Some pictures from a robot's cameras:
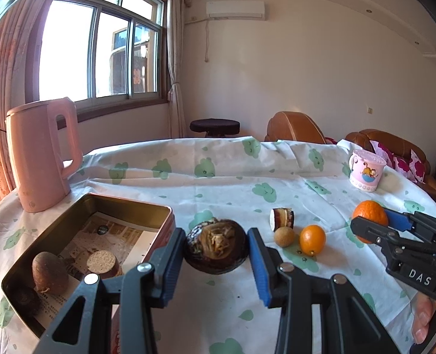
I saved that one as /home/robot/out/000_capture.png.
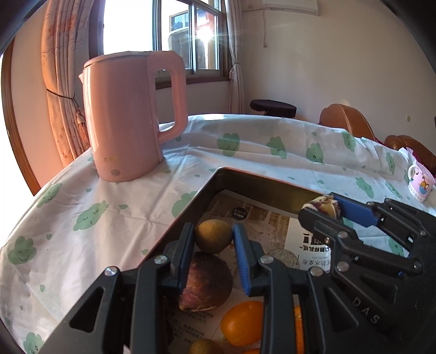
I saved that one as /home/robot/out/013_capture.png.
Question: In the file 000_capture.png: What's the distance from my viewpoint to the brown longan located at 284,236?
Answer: 203 millimeters

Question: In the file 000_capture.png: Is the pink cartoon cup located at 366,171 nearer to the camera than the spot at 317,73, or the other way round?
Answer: the pink cartoon cup located at 366,171

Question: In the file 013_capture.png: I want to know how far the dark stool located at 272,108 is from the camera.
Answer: 1677 millimeters

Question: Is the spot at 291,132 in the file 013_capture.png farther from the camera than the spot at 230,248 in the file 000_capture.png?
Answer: yep

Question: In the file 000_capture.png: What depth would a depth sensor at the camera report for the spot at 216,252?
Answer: 95 millimeters

